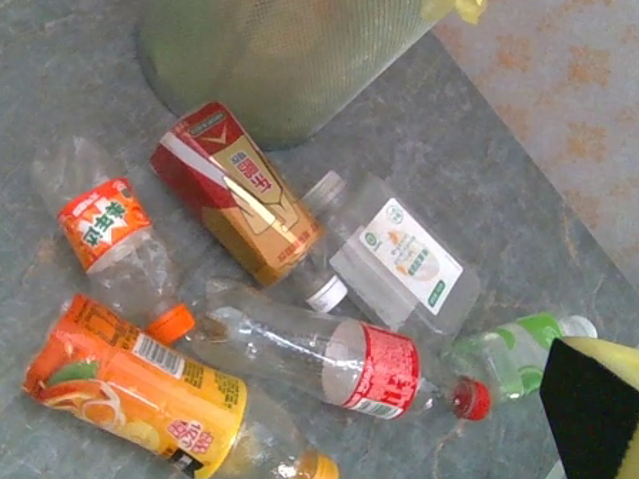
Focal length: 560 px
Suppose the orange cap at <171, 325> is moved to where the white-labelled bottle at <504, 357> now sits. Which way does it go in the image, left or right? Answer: right
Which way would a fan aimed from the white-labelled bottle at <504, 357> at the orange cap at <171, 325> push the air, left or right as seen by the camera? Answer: left
